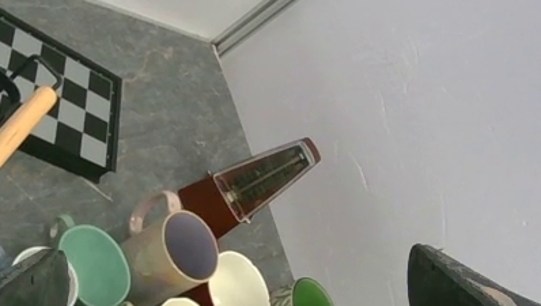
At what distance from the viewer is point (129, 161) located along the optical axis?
0.810 metres

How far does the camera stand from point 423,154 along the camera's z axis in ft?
3.032

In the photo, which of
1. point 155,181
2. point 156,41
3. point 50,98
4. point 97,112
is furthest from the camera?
point 156,41

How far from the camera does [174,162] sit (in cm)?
88.4

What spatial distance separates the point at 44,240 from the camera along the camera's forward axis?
0.645 meters

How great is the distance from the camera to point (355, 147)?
99.2cm

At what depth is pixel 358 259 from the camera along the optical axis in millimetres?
969

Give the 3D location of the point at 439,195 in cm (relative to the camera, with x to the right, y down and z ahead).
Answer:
(25.5, 6.5, 90.2)

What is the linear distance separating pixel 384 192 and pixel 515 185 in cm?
20.0

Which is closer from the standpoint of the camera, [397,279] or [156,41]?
[397,279]

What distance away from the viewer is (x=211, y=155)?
0.967 meters

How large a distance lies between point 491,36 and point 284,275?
488 mm

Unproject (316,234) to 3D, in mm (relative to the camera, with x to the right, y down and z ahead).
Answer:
(77, 143, 1019)

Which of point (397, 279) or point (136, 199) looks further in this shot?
point (397, 279)

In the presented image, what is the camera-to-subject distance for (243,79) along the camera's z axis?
114.2 centimetres

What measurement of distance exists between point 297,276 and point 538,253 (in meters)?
0.389

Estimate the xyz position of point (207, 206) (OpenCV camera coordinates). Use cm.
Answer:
(-9.2, 7.7, 83.7)

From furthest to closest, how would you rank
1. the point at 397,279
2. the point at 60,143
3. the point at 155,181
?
1. the point at 397,279
2. the point at 155,181
3. the point at 60,143

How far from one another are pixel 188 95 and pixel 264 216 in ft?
0.798

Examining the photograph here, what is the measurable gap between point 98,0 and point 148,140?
0.246 meters

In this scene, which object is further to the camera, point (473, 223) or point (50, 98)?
point (473, 223)

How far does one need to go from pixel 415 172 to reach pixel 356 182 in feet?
0.334

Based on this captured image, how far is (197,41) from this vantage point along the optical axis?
1096mm
